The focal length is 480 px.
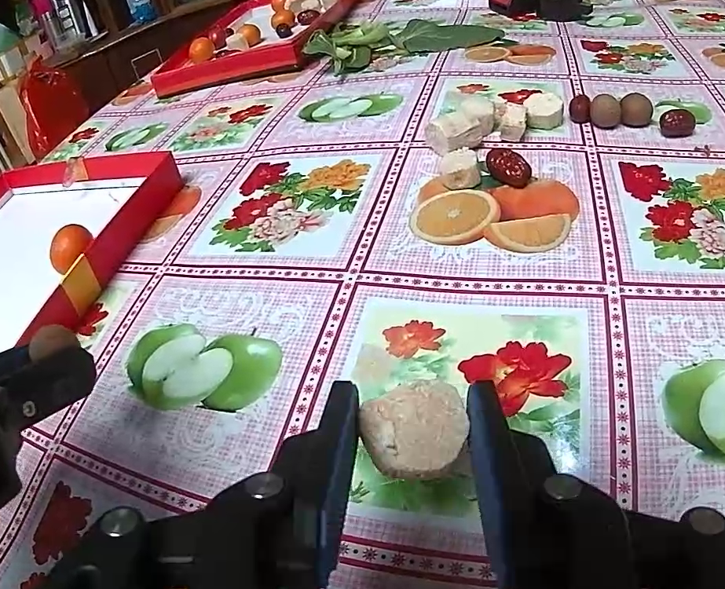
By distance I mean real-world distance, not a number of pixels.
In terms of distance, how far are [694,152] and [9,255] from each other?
1.690ft

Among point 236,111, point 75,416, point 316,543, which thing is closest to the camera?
point 316,543

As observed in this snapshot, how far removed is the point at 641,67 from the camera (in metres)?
0.34

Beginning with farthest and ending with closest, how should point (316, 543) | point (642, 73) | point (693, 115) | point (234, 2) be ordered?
point (234, 2) → point (642, 73) → point (693, 115) → point (316, 543)

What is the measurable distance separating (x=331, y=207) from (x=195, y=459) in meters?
0.16

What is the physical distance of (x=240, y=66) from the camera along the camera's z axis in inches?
18.37

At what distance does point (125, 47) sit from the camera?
1303 mm

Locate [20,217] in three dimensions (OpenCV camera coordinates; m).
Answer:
(-0.325, -0.068, 0.370)

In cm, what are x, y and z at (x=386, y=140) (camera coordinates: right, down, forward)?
(1.5, -10.5, 31.7)

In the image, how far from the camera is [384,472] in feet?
0.37

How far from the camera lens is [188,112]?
1.486 ft

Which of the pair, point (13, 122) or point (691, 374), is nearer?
point (691, 374)

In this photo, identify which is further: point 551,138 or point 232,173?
point 232,173

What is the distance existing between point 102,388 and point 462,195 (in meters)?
0.22

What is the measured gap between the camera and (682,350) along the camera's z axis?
0.16 m

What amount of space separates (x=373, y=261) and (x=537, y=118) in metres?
0.15

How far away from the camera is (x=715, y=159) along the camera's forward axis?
0.24 metres

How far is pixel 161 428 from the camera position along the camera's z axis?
19.2 centimetres

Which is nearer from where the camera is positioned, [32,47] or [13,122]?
[13,122]

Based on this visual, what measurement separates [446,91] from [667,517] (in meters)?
0.33

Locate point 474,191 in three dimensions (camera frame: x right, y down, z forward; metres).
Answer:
(0.062, -0.058, 0.260)

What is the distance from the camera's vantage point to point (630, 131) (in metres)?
0.27

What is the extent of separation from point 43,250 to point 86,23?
1697mm
